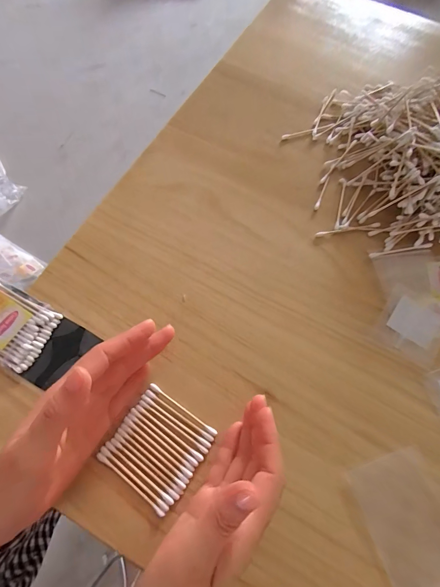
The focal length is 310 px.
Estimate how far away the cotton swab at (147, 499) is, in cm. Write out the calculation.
Opposite edges: (99, 452), (165, 513)
Actual size ~ 7.0 cm
Apparent size = sqrt((165 - 99)**2 + (513 - 452)**2) = 90 px
Depth = focal length * actual size / apparent size = 310 * 7.0 / 90 = 24.1 cm
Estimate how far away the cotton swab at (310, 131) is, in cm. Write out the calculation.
Opposite edges: (280, 139), (332, 127)
Actual size ~ 6.4 cm
Apparent size = sqrt((332 - 280)**2 + (139 - 127)**2) = 53 px
Depth = focal length * actual size / apparent size = 310 * 6.4 / 53 = 37.4 cm
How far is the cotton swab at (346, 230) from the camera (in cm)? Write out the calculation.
Opposite edges: (315, 233), (379, 225)
Actual size ~ 6.8 cm
Apparent size = sqrt((379 - 315)**2 + (233 - 225)**2) = 64 px
Depth = focal length * actual size / apparent size = 310 * 6.8 / 64 = 32.9 cm
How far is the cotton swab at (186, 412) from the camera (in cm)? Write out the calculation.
Opposite edges: (148, 386), (215, 437)
Actual size ~ 7.0 cm
Apparent size = sqrt((215 - 148)**2 + (437 - 386)**2) = 84 px
Depth = focal length * actual size / apparent size = 310 * 7.0 / 84 = 25.8 cm
